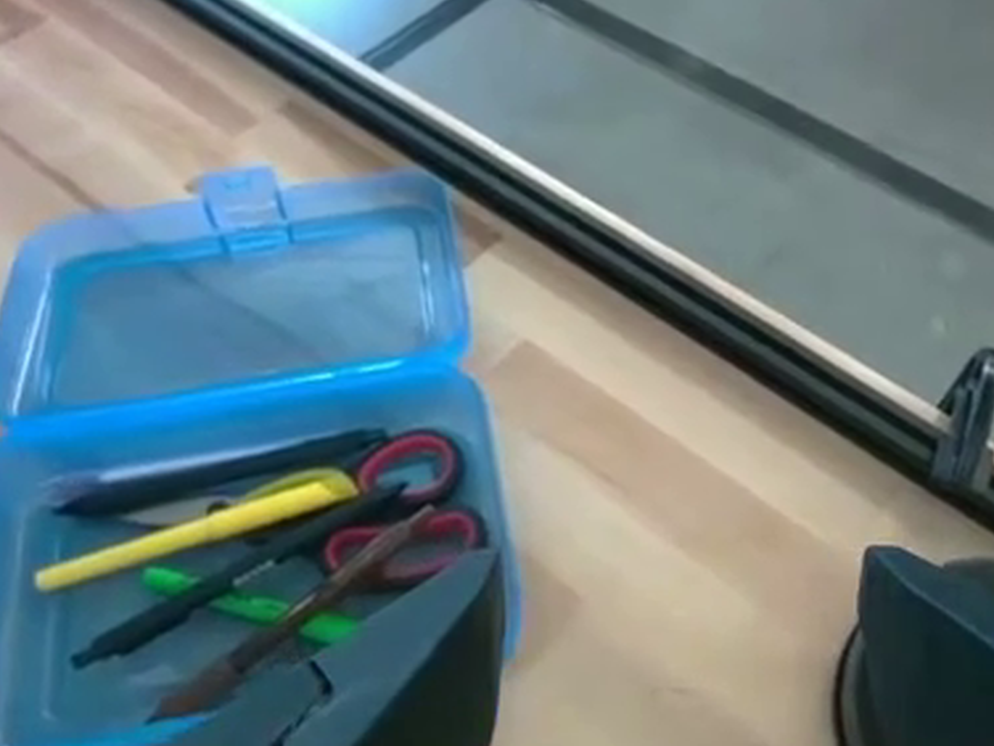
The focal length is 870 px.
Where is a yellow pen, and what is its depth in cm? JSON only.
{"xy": [247, 517], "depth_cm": 36.5}
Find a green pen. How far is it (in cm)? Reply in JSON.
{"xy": [260, 609], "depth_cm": 35.6}
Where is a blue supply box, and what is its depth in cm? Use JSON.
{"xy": [236, 321], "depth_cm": 43.6}
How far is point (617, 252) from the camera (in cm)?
45.4
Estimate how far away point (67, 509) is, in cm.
37.3
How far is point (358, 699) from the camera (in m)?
0.07
